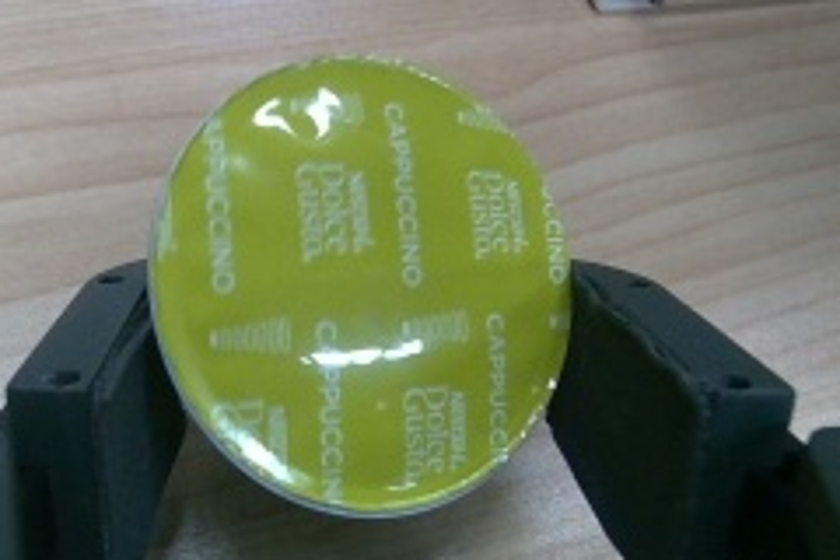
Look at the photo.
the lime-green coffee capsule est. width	47 mm.
